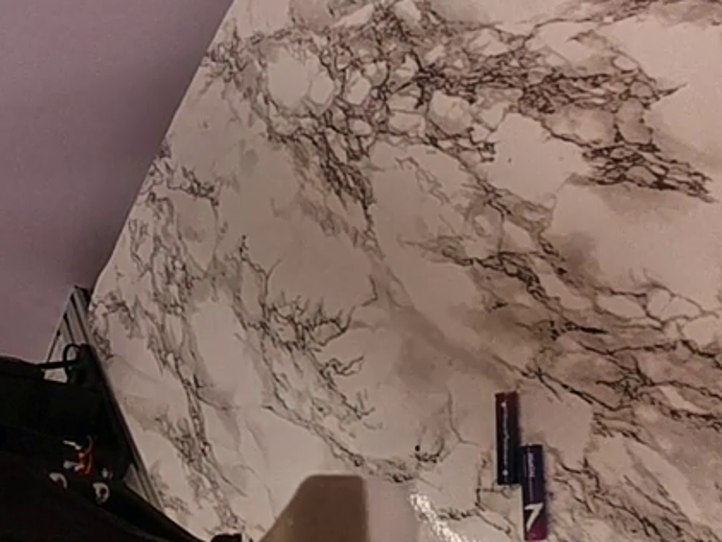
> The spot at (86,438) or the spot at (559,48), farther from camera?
the spot at (86,438)
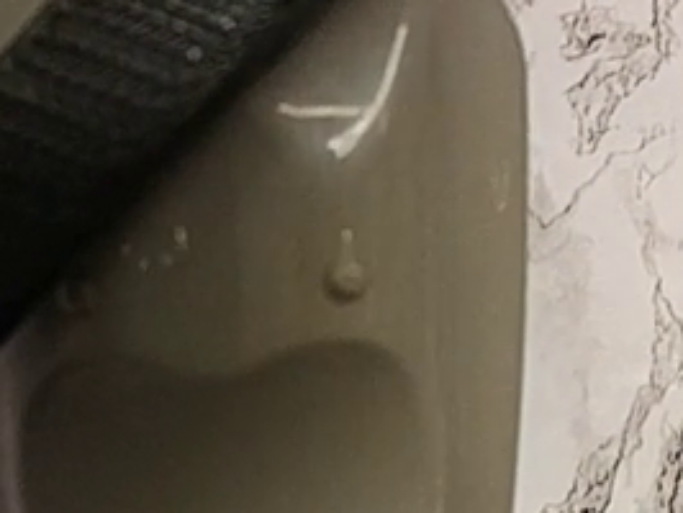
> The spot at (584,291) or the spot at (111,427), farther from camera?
the spot at (584,291)
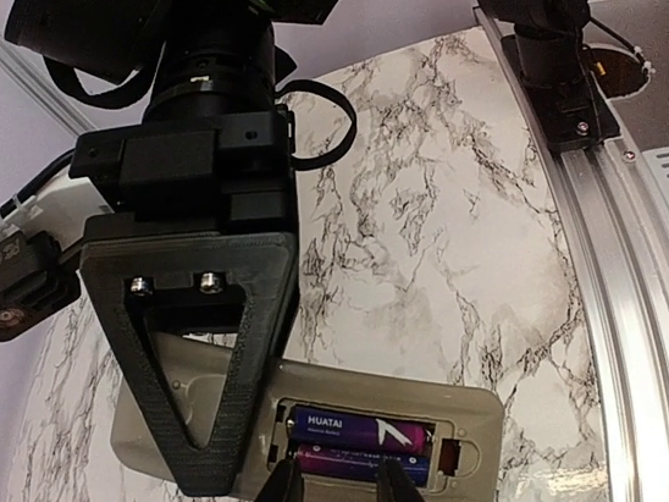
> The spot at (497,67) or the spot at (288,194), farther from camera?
the spot at (497,67)
